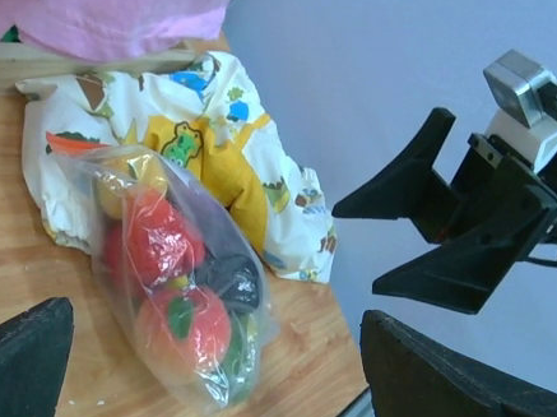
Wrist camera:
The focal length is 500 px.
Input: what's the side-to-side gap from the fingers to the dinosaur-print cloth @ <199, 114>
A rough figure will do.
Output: left: 27 millimetres
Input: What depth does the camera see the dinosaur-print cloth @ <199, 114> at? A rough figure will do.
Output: 546 millimetres
